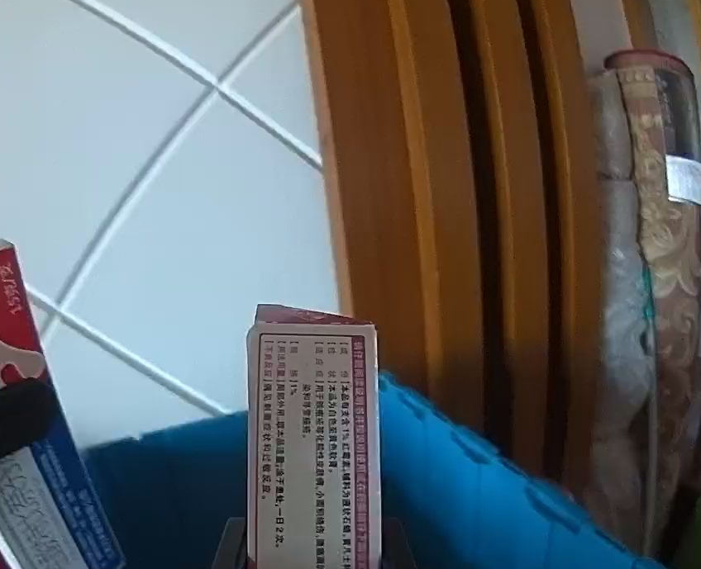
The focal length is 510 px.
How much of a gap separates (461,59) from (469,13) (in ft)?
0.297

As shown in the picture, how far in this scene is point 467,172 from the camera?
743mm

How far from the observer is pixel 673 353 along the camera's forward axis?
93.9 centimetres

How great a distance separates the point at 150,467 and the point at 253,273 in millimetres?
354

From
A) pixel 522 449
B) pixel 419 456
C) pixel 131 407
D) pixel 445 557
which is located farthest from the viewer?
pixel 522 449

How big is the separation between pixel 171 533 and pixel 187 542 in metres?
0.026

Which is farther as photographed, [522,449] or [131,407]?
[522,449]

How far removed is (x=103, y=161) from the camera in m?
0.692

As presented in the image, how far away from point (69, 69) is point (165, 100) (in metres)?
0.166

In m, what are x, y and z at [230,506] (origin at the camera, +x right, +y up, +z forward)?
(-0.150, -0.274, 0.578)

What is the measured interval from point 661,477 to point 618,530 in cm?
16.2

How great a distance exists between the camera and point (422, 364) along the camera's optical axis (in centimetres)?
79.9

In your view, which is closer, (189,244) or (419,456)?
(419,456)

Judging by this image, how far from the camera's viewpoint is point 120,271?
71.8 cm

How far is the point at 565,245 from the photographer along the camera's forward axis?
2.776 ft

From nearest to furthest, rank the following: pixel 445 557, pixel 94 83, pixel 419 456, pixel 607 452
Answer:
1. pixel 445 557
2. pixel 419 456
3. pixel 94 83
4. pixel 607 452

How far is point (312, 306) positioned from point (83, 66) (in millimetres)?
546

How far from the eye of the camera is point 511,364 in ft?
2.699

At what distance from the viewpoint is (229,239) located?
77.7 centimetres

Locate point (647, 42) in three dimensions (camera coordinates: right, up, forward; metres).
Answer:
(0.785, 0.696, 1.089)

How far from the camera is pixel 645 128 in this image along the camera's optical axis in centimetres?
91.4

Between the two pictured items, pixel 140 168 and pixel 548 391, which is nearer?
pixel 140 168

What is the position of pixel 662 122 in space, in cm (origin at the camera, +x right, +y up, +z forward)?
(64.9, 37.8, 89.4)
